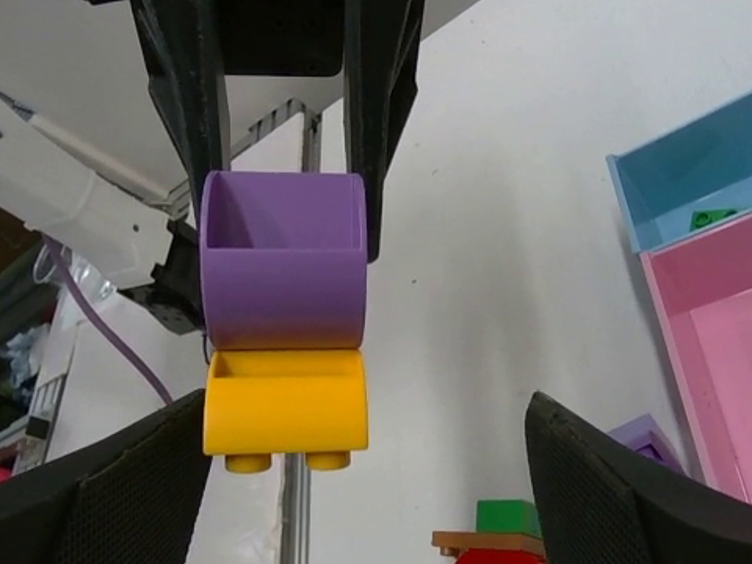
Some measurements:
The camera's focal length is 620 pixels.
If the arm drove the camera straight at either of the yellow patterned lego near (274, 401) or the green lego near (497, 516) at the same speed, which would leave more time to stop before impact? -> the green lego
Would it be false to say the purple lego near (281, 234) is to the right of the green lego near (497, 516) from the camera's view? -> yes
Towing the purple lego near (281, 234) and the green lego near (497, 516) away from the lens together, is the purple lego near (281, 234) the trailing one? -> yes
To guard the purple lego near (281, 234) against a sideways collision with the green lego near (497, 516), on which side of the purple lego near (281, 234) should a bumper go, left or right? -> right
